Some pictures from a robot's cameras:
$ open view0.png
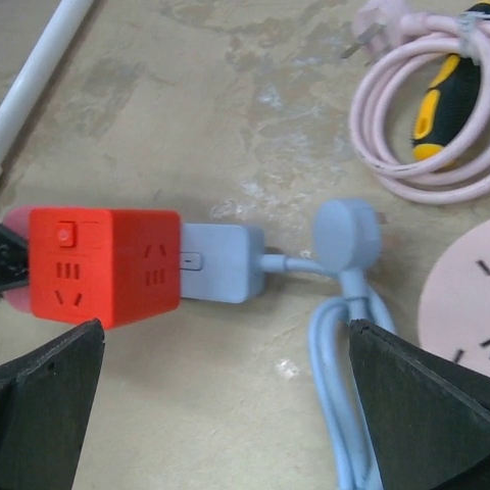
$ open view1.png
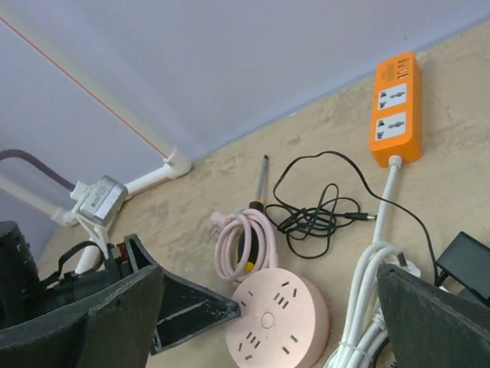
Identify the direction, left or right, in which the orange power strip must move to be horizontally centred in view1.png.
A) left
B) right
A)
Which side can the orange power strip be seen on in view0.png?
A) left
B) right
A)
